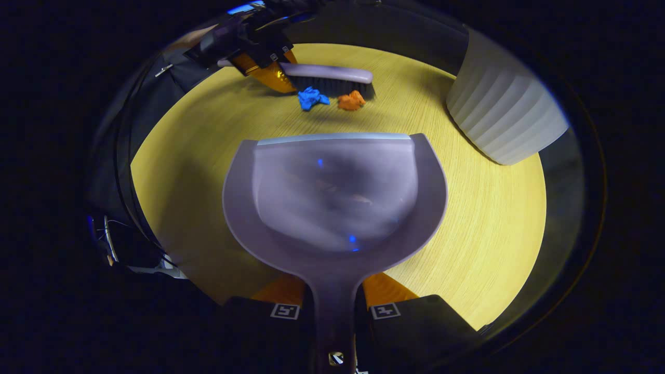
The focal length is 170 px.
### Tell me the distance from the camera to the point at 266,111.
21.4 centimetres.

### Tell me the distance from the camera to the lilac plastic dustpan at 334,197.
16.2 centimetres.

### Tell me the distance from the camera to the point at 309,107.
20.5 centimetres.

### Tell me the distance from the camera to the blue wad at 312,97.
20.0 centimetres.

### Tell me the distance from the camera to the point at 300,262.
12.5 centimetres.

